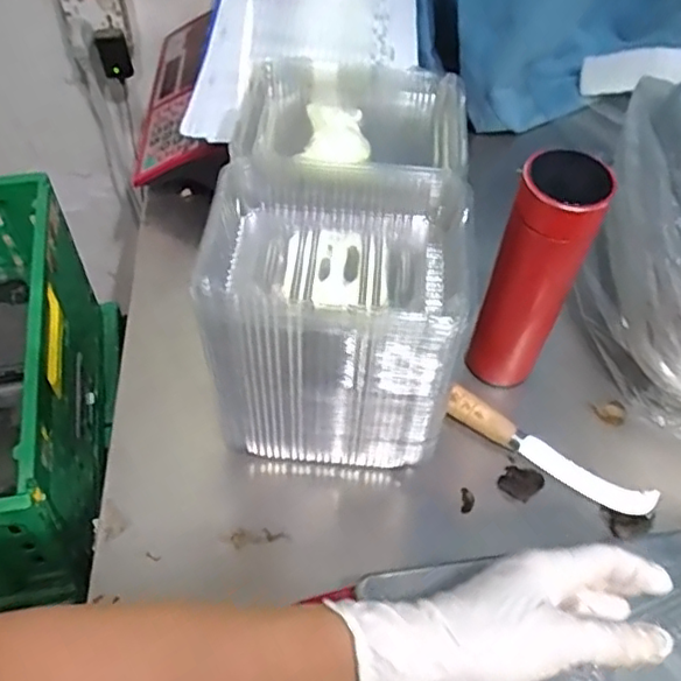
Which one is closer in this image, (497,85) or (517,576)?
(517,576)

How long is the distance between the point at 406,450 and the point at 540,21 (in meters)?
0.49

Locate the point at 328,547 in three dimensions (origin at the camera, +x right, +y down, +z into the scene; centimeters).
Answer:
(-1.0, 16.7, 54.8)

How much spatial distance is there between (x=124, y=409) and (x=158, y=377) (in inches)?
1.53

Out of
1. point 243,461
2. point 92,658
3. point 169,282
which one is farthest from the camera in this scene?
point 169,282

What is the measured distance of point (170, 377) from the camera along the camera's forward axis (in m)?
0.58

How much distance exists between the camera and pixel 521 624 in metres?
0.30

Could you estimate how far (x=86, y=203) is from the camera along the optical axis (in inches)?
43.28

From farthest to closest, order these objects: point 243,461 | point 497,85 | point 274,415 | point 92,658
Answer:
1. point 497,85
2. point 243,461
3. point 274,415
4. point 92,658

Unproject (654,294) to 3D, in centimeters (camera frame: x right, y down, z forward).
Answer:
(26.6, -3.9, 57.3)

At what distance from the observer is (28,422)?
21.12 inches

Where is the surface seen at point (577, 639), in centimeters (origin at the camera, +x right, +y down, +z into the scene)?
(10.5, 13.2, 29.9)

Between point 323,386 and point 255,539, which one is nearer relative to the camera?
point 323,386

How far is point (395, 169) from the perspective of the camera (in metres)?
0.48

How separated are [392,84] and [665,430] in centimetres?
38.6

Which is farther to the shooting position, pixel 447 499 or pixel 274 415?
pixel 447 499

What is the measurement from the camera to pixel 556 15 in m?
0.72

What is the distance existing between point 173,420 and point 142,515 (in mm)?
80

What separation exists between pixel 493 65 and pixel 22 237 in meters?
0.58

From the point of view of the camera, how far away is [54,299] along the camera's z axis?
680 mm

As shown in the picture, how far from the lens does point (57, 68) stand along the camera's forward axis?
104.3 centimetres

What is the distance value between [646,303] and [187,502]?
419 mm

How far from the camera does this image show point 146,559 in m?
0.52
